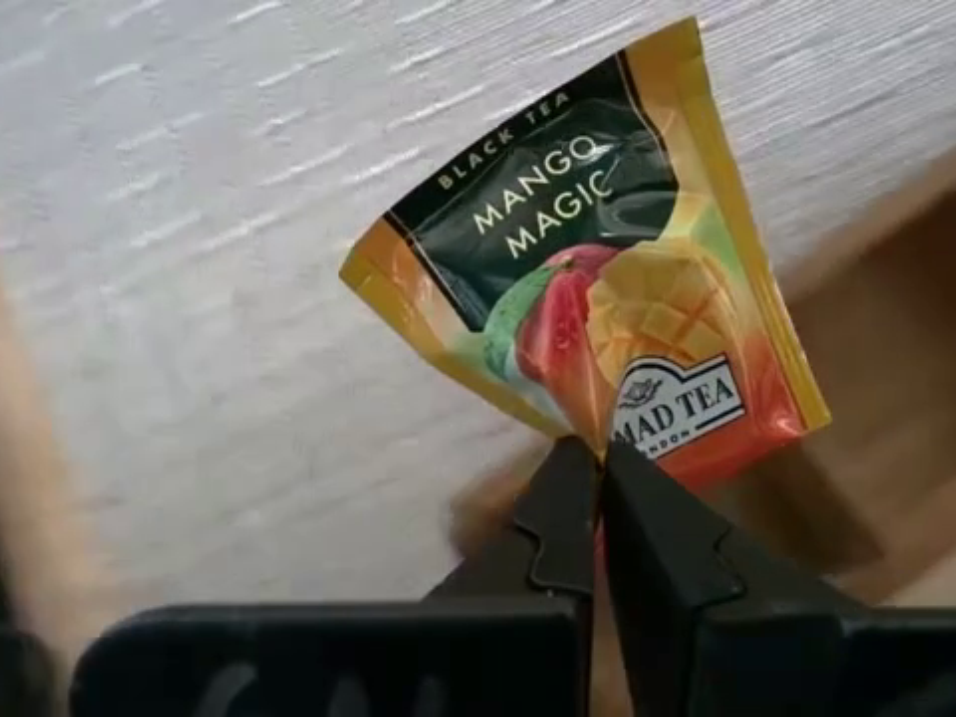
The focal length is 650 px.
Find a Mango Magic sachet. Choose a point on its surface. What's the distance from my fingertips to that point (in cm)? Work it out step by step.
Where the fingertips would meet: pixel (610, 476), depth: about 11.0 cm
Mango Magic sachet: pixel (560, 267), depth: about 10.8 cm
Ahead = object depth - fingertip depth = 10.8 - 11.0 = -0.2 cm
Right of the fingertips: about -0.8 cm
Down from the fingertips: about -3.5 cm
Straight-line distance = sqrt(ahead^2 + right^2 + down^2) = sqrt((-0.2)^2 + (-0.8)^2 + (-3.5)^2) = 3.6 cm
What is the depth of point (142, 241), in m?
0.223
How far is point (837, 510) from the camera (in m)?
0.161
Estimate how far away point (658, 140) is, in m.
0.108
